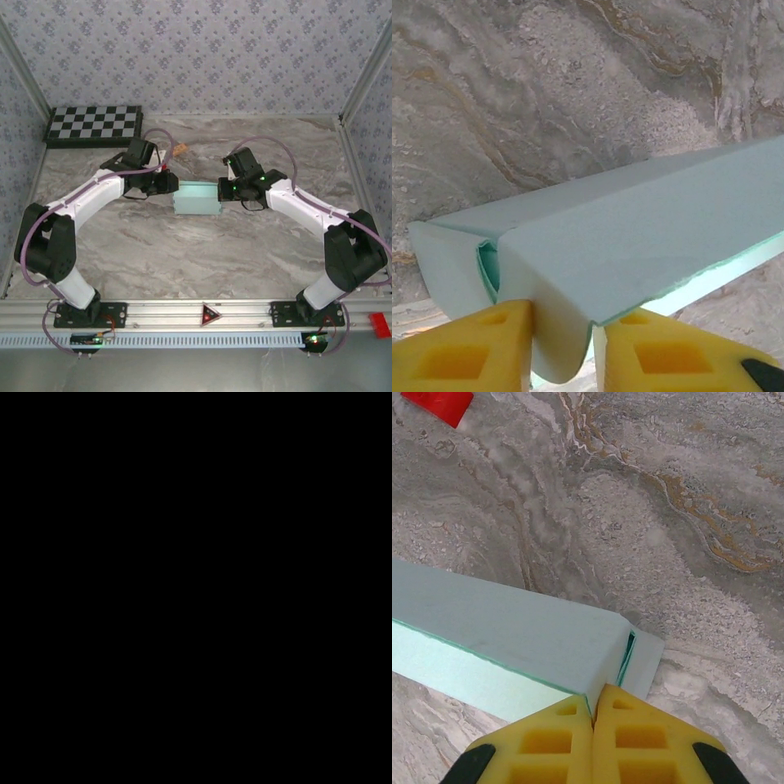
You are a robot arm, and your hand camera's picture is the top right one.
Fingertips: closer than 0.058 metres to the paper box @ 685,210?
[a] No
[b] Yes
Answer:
[b] Yes
